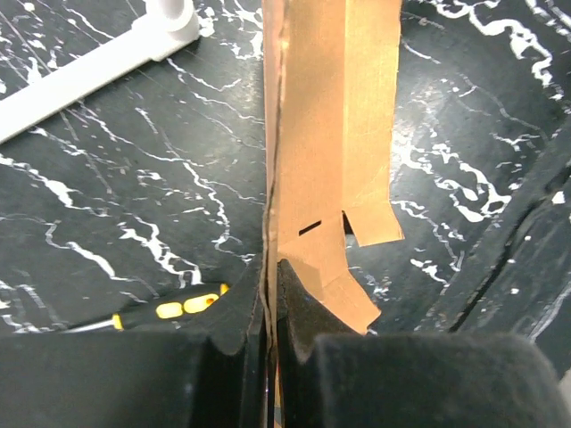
point x=533, y=325 camera depth: 38.0cm.
point x=161, y=220 to point x=533, y=325 dist: 37.2cm.
depth at point x=161, y=220: 34.3cm.
line length point x=179, y=167 to point x=570, y=347: 41.7cm.
3D distance between point x=237, y=193 and point x=417, y=226: 16.9cm.
point x=237, y=193 depth: 34.5cm.
